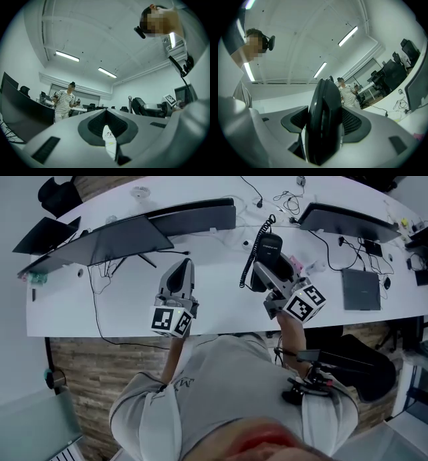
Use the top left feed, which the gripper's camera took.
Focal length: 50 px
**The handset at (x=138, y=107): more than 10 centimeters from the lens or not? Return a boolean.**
True

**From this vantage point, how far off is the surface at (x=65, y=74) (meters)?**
~2.832 meters

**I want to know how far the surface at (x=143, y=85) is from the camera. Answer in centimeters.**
~246.0 centimeters

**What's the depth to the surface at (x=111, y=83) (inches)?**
~179.9 inches

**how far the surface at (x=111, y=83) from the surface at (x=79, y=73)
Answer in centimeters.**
~282.0 centimeters

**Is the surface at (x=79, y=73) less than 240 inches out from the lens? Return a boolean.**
True

